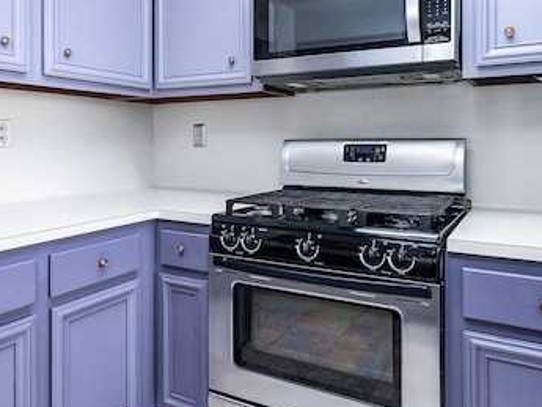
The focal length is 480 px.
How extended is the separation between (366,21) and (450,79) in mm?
406

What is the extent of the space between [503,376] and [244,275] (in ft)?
2.57

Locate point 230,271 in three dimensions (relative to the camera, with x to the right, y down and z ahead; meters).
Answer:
(-0.13, 0.22, 1.64)

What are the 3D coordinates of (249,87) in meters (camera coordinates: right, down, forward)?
(-0.09, -0.49, 1.99)

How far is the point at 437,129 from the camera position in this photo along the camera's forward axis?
190 cm

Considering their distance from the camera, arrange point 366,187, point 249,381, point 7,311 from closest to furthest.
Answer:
point 7,311, point 249,381, point 366,187

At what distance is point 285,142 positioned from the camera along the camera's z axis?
215cm

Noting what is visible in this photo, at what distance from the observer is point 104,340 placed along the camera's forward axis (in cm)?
174

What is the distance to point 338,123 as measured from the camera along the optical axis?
209cm

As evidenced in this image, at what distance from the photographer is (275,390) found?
1.61m

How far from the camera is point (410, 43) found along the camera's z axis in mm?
1543

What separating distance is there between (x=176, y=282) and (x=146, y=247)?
6.8 inches

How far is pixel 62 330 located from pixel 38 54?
3.19 feet

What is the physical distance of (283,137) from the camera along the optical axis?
2.23 metres

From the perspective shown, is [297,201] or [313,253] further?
[297,201]

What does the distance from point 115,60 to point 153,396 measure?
138cm

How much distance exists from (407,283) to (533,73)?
2.61 ft

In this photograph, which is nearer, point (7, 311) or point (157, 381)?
point (7, 311)

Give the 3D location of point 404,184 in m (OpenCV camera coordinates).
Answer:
(0.52, -0.08, 1.88)

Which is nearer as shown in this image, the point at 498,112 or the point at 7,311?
the point at 7,311

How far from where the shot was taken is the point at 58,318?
1556 mm

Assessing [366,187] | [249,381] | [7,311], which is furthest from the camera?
[366,187]

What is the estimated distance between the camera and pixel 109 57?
2.00m
